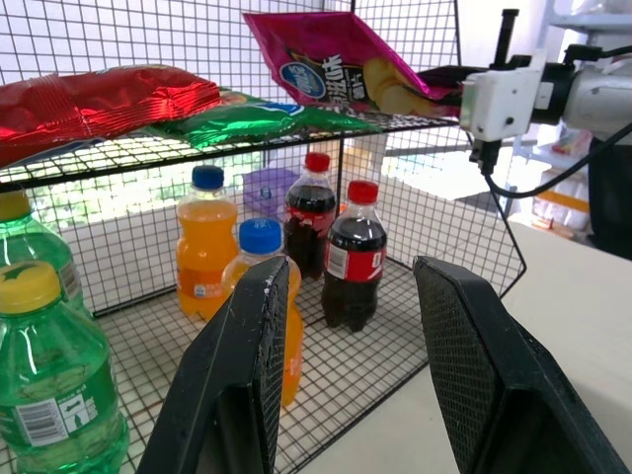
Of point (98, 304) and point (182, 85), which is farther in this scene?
point (98, 304)

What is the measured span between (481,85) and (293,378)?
253mm

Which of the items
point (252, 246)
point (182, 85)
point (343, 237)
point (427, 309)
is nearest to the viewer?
point (427, 309)

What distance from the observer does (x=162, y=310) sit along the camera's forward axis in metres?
0.40

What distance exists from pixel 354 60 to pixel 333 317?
0.778ft

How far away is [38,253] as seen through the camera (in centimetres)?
23.0

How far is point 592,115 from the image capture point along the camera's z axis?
28.8 centimetres

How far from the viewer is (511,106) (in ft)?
0.92

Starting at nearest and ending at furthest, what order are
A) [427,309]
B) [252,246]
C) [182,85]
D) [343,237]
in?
[427,309], [182,85], [252,246], [343,237]

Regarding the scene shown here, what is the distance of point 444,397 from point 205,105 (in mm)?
164

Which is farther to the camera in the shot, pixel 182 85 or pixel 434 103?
pixel 434 103

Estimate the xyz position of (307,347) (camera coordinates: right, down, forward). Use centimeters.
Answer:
(-0.8, 10.2, 36.7)

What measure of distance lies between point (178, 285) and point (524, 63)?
14.06 inches

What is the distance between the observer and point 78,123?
15.7 centimetres

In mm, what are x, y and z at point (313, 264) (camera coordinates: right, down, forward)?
(-3, 29, 455)

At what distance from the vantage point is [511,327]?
0.07 m

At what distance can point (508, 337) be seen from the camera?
2.59 inches

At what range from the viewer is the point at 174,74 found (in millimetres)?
184

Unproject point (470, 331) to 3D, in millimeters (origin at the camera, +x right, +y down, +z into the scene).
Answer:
(27, 16, 68)

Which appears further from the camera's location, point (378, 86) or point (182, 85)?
point (378, 86)

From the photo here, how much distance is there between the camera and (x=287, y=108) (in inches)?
9.15

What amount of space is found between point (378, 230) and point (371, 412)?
158 millimetres

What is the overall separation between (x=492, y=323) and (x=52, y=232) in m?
0.27
